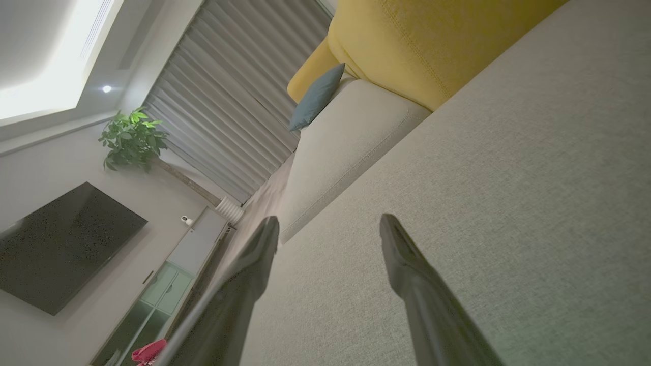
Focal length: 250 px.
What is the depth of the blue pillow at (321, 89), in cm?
169.2
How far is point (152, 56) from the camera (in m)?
3.281
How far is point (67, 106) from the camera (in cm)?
284.6
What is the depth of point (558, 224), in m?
0.166
